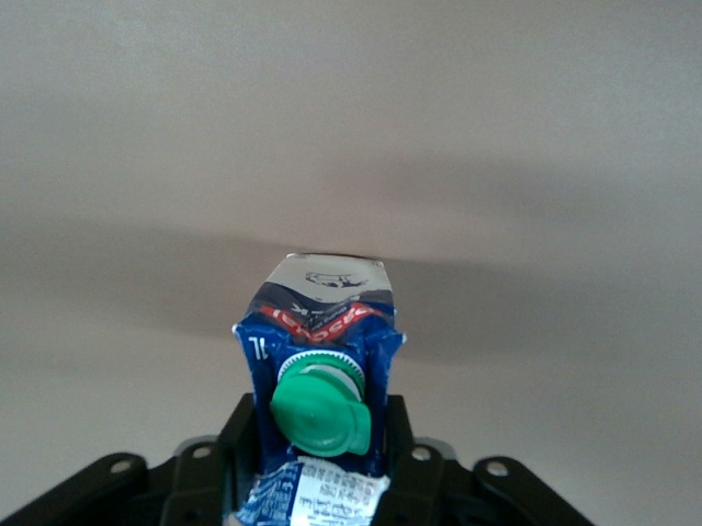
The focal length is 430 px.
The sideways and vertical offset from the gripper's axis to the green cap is 1 mm to the left and 14 mm up.
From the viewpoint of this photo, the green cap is 141 mm away.
